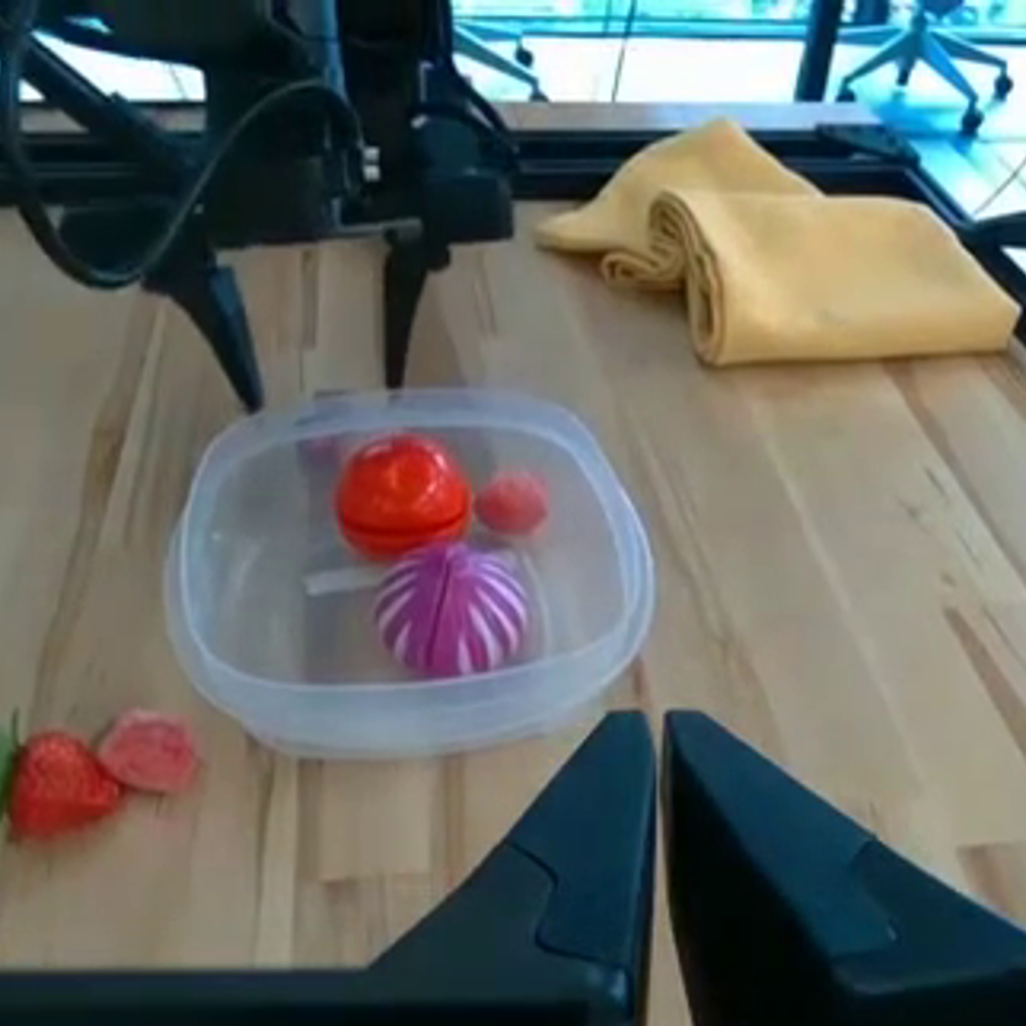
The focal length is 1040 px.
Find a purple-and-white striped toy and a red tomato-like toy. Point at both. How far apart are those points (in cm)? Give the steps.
Purple-and-white striped toy: pixel (454, 594), depth ≈ 39.0 cm
Red tomato-like toy: pixel (403, 489), depth ≈ 42.0 cm
Difference in the image plane ≈ 4.9 cm
Depth difference = 42.0 - 39.0 = 3.0 cm
Straight-line distance = √(difference in the image plane² + depth difference²) = √(4.9² + 3.0²) = 5.7 cm
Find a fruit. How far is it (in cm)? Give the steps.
Pixel: (148, 744)
Edge pixels: (97, 751), (195, 751)
Span in pixels = 195 - 97 = 98 px
Real span ≈ 3.2 cm
Distance = focal length × real span / span in pixels = 1040 × 3.2 / 98 = 34.0 cm
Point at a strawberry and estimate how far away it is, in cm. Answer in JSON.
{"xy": [33, 779], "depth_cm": 33.1}
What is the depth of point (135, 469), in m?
0.479
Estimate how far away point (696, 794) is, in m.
0.086
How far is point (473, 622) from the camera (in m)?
0.389
